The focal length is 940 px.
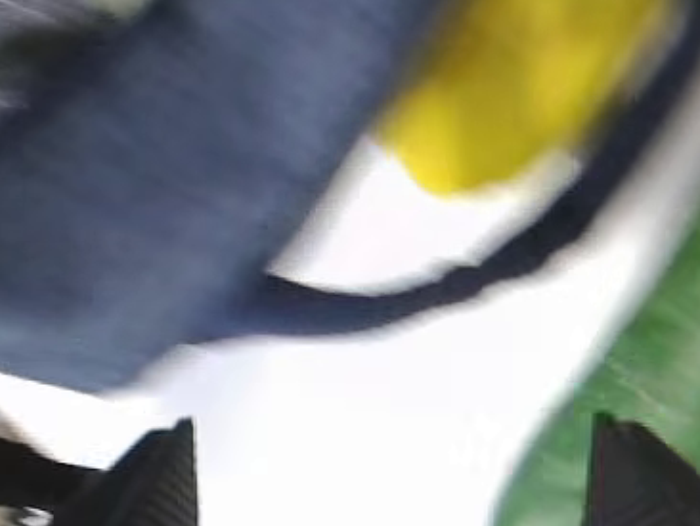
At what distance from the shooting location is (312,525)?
0.388 metres

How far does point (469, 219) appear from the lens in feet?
1.020

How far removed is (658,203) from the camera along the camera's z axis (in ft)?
0.812

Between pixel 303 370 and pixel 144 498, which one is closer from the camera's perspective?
pixel 144 498

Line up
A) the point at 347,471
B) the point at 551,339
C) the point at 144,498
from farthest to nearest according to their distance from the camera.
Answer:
the point at 347,471, the point at 551,339, the point at 144,498

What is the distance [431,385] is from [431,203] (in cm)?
6.4

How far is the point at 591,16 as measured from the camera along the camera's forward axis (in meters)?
0.171

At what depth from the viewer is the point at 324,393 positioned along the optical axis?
383 mm

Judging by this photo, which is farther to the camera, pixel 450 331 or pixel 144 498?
pixel 450 331

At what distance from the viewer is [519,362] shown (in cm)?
29.0

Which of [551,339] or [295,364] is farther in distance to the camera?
[295,364]

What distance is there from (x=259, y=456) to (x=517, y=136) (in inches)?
11.07

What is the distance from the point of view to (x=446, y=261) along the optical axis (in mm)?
320

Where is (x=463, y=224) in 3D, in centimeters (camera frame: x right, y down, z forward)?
(3.8, -1.3, 31.4)

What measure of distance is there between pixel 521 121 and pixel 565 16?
2.1 centimetres

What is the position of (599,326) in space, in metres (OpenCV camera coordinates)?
(0.071, 0.018, 0.263)

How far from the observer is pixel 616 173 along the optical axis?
19.9cm

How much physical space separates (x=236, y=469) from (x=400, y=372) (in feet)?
0.457

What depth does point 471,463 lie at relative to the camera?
30.7cm

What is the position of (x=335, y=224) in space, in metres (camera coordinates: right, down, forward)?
(-0.006, -0.015, 0.380)

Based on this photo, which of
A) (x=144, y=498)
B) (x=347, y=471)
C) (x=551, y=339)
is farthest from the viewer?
(x=347, y=471)

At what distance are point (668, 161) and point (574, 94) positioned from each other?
80mm
